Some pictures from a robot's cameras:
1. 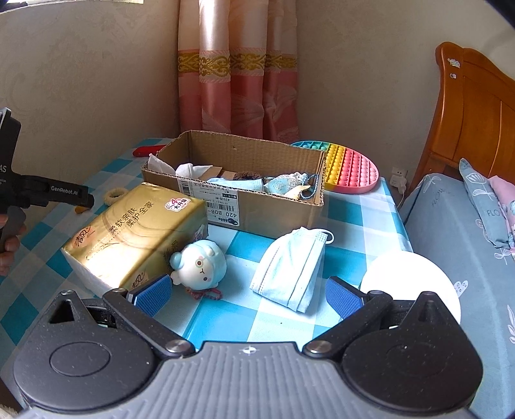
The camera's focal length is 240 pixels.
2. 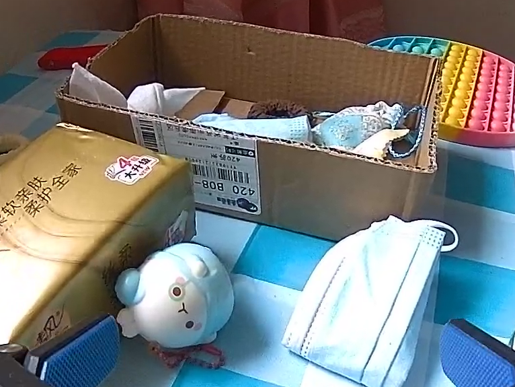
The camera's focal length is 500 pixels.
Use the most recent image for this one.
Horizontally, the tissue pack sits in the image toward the left.
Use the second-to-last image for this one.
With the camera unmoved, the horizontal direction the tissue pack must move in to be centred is right.
